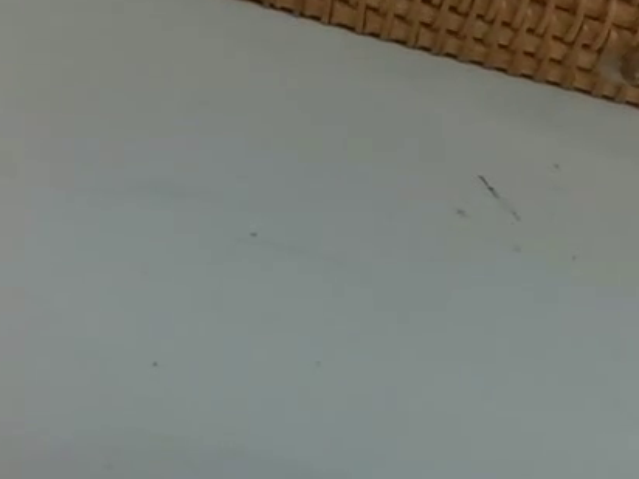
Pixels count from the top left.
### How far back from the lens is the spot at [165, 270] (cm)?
26.0

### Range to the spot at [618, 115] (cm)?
34.9

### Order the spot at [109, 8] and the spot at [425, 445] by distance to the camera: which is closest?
spot at [425, 445]

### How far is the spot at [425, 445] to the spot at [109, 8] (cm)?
12.1

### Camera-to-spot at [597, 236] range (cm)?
31.4

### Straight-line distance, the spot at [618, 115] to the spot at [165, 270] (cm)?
14.1

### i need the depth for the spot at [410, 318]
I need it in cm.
27.5

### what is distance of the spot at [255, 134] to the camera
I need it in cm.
29.7

